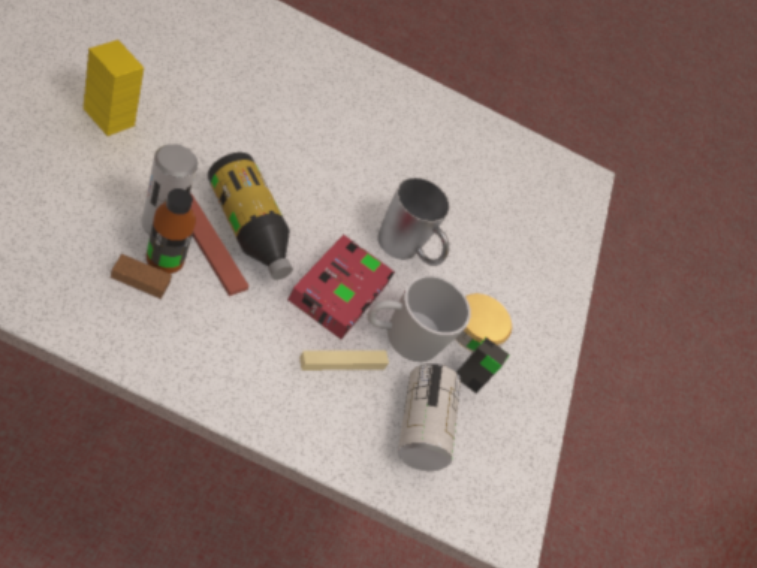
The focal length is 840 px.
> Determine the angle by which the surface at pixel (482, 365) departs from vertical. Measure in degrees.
0°
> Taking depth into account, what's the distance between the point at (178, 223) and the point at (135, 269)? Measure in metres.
0.091 m
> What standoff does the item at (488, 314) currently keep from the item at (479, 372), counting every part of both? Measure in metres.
0.025 m
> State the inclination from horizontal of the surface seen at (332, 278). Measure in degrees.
0°
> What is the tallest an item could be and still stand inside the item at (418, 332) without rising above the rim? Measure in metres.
0.076 m
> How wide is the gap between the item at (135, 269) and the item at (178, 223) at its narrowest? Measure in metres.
0.008 m
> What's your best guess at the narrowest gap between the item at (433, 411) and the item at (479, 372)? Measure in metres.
0.031 m
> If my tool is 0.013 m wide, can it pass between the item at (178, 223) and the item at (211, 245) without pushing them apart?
Yes
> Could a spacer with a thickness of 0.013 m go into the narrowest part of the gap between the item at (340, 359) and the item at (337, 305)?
Yes
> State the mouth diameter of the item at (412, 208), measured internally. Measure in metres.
0.076 m
